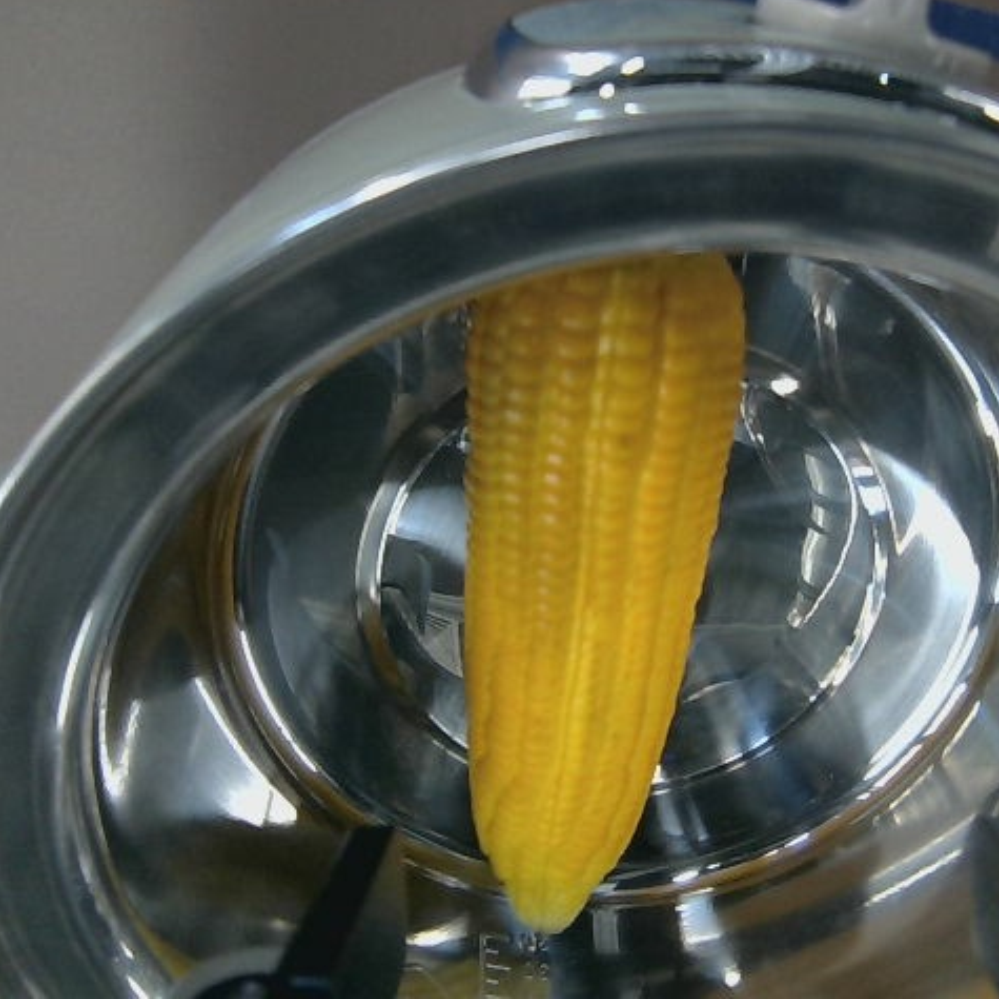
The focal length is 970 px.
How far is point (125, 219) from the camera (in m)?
0.24
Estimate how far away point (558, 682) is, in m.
0.19
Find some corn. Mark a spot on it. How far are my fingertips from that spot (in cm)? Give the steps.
Where the fingertips would meet: at (680, 847), depth ≈ 16.0 cm
Corn: at (606, 369), depth ≈ 15.9 cm
Ahead = object depth - fingertip depth = 15.9 - 16.0 = -0.1 cm
Right of the fingertips ≈ -1.2 cm
Down from the fingertips ≈ -7.9 cm
Total distance = √(ahead² + right² + down²) = √((-0.1)² + (-1.2)² + (-7.9)²) = 8.0 cm
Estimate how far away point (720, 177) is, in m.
0.12
